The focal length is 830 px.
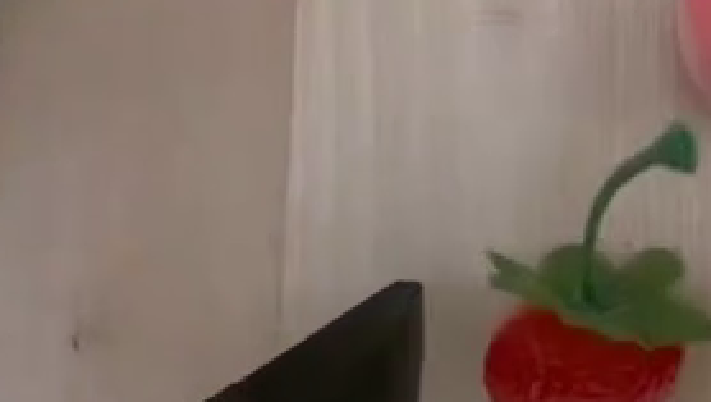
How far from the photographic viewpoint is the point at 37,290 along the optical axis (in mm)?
133

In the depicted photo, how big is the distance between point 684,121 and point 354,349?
0.192ft

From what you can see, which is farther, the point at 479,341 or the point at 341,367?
the point at 479,341

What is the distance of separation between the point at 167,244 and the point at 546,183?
0.183 ft

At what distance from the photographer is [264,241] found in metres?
0.124

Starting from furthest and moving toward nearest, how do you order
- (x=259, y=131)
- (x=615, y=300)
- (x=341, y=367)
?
(x=259, y=131) > (x=615, y=300) > (x=341, y=367)

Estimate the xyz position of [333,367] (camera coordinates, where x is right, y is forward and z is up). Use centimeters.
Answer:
(-0.2, 8.0, -1.6)

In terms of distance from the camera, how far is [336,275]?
12.1 centimetres

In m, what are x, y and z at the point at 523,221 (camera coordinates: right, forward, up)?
(0.024, 0.115, -0.003)

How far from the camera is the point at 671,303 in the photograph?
104 millimetres

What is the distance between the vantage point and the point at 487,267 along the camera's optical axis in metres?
0.116

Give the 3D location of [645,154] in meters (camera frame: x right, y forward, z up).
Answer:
(0.040, 0.110, 0.006)

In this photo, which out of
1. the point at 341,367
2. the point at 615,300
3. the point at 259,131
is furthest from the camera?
the point at 259,131

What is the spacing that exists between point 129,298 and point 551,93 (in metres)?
0.068

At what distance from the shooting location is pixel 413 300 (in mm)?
99

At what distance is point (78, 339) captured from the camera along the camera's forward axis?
13.1 cm

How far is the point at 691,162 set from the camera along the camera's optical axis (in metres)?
0.109

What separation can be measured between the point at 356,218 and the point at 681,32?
0.171ft

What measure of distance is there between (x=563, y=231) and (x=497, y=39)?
29 mm

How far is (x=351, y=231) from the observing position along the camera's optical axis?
121mm

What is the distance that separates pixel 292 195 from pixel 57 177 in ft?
0.118

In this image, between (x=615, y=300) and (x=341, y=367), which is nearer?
(x=341, y=367)
